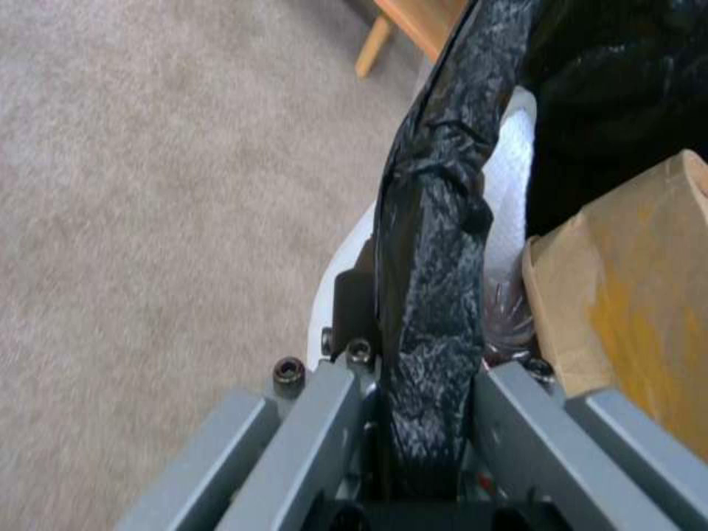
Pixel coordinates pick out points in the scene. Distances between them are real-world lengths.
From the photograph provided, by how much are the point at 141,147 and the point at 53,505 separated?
14.34 inches

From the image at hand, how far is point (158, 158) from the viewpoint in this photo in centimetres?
54.9

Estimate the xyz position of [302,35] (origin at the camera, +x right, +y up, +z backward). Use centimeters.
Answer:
(-11.6, 39.1, -81.9)

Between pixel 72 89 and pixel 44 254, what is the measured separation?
20.3 cm

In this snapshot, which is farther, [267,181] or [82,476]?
[267,181]

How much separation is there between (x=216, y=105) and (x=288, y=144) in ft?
0.445

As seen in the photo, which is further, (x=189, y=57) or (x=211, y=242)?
(x=189, y=57)

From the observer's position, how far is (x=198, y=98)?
621 mm

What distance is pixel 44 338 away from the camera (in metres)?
0.405

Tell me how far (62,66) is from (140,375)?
0.368 metres

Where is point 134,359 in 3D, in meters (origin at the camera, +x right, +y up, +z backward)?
(-0.269, -0.088, -0.441)

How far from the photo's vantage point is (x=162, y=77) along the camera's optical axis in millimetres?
601

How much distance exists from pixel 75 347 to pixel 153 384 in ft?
0.295

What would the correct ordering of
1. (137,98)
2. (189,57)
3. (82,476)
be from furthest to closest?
(189,57) > (137,98) > (82,476)

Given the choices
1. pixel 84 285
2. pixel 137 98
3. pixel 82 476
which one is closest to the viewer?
pixel 82 476

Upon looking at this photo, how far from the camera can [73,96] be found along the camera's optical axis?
516 mm

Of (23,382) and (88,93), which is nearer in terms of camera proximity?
(23,382)

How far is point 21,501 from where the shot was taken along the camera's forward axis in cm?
35.1

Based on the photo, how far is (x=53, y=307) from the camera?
1.380 feet

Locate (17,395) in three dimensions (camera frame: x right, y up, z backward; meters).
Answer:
(-0.354, -0.104, -0.377)

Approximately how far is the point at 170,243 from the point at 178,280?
0.045 metres

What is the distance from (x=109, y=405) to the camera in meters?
0.411

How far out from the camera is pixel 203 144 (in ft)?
1.957
